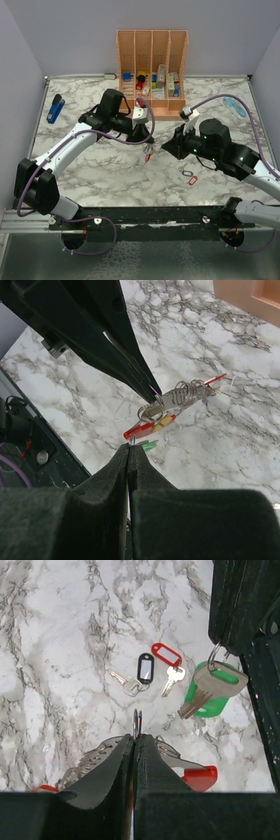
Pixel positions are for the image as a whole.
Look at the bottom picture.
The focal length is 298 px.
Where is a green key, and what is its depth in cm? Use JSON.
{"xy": [213, 690], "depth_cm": 14.7}
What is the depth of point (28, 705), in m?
0.38
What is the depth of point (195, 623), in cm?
45.1
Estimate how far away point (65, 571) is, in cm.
46.6
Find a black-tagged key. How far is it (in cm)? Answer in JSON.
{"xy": [145, 668], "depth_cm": 41.1}
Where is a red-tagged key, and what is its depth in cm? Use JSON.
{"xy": [166, 655], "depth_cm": 42.1}
